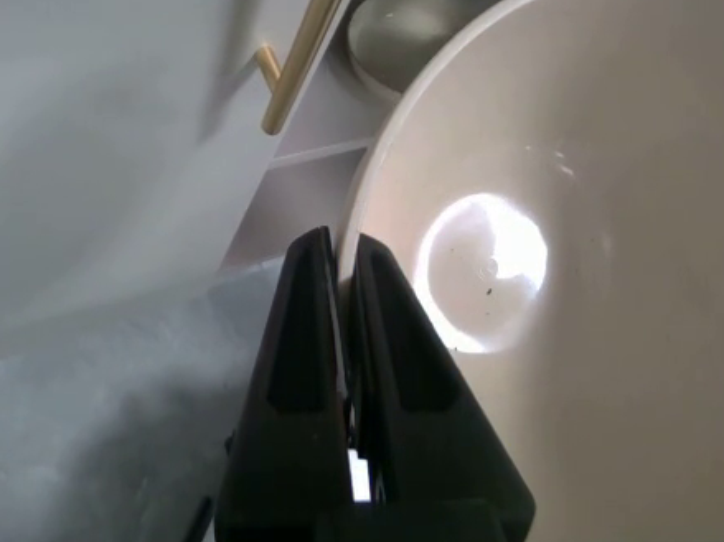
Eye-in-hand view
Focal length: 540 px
- Say the depth of the gold handle at [299, 63]. Give it in inches. Digits only.
= 9.5
- Which one is less deep in the scene, point [236, 25] or point [99, 346]?
= point [236, 25]
- Compute the depth of point [226, 317] in camera coordinates. Give it in inches. Digits only.
= 31.0
- 20 inches: is point [147, 45] farther than that from the camera?
= No
- What's the depth of point [45, 135] in this frame in inches? Digits only.
= 9.5
